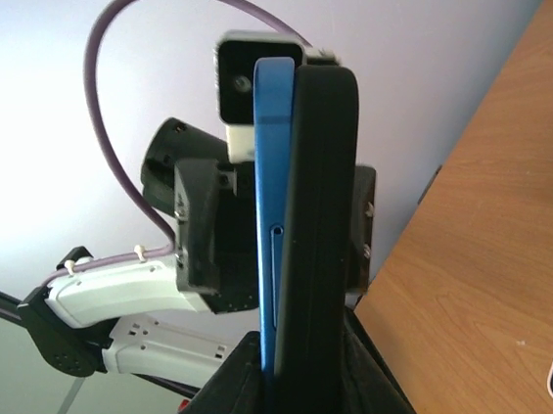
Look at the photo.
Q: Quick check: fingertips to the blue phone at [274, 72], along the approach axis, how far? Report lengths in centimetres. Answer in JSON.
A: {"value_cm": 0.7}
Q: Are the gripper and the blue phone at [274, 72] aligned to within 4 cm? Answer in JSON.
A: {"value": false}
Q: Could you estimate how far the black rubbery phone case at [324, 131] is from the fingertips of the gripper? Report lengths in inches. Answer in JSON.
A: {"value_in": 2.2}
